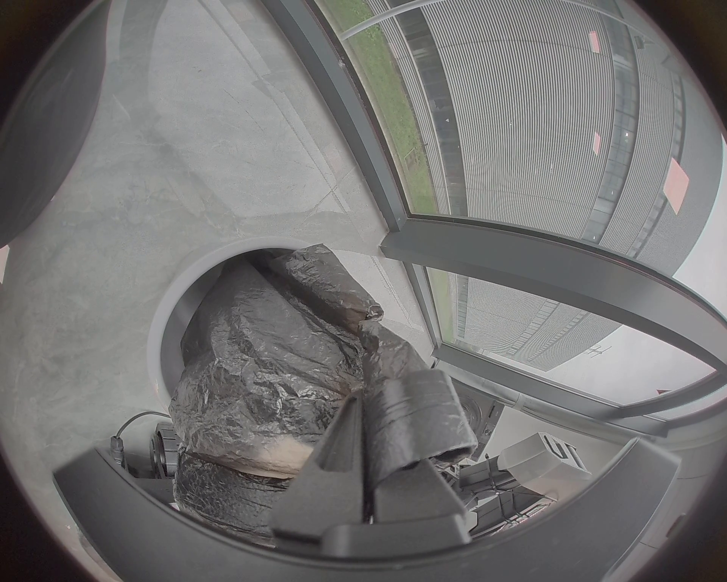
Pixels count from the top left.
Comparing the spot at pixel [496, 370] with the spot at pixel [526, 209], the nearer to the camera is the spot at pixel [526, 209].
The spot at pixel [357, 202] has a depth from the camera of 52.9 cm.
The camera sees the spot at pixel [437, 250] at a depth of 55.6 cm.
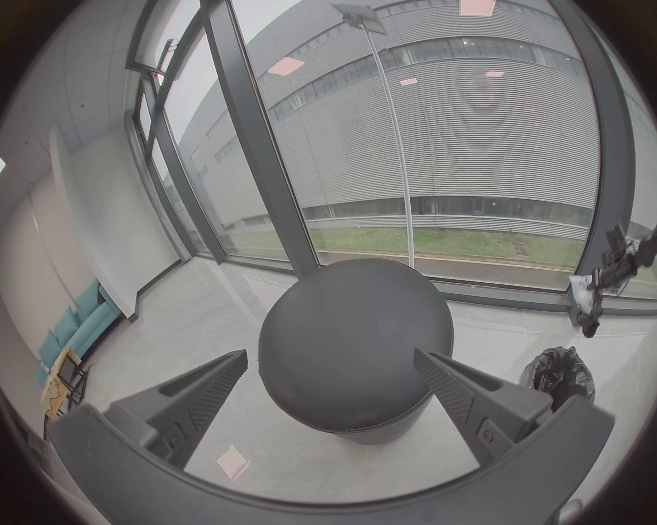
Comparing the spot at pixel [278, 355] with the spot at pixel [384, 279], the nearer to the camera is the spot at pixel [278, 355].
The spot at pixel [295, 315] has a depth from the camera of 28.7 cm.
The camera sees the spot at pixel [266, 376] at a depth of 21.3 cm.
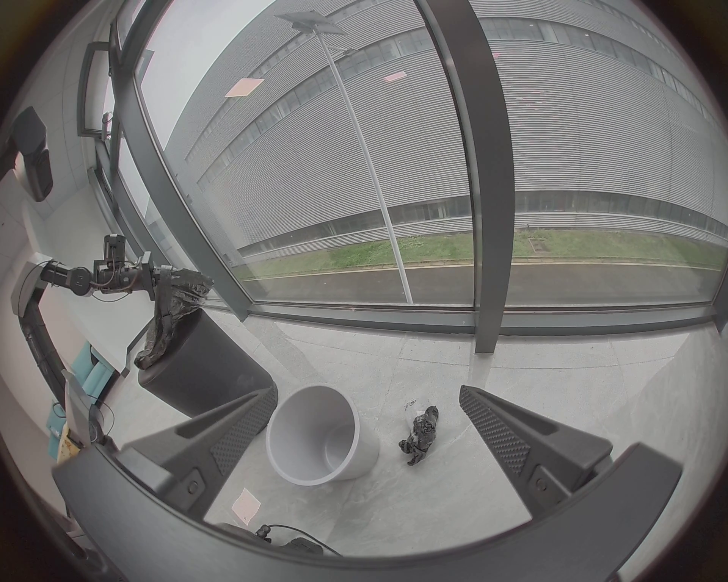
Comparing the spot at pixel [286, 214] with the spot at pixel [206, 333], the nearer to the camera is the spot at pixel [206, 333].
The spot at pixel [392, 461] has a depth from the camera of 43.4 cm.
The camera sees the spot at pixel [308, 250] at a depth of 80.2 cm.
